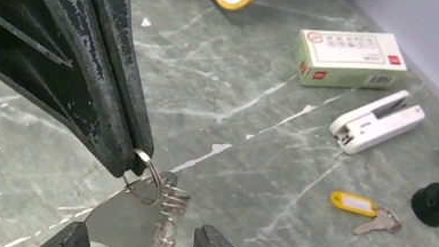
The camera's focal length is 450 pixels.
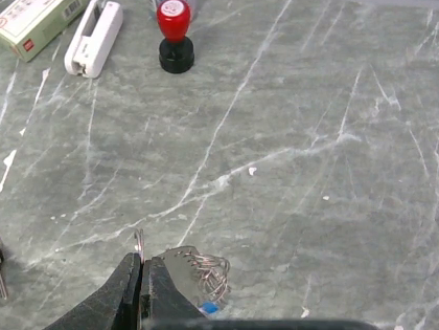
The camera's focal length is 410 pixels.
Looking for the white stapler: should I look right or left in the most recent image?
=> left
